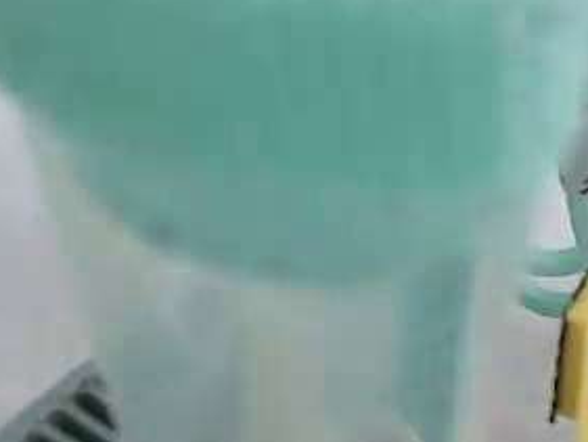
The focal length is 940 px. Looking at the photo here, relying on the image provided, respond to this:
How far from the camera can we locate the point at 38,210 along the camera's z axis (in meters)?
0.285

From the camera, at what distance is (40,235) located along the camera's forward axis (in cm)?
27.9

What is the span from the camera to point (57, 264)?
273 mm

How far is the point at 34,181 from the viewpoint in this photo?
0.944 feet

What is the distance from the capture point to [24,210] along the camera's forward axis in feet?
0.932

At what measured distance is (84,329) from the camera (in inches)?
10.29
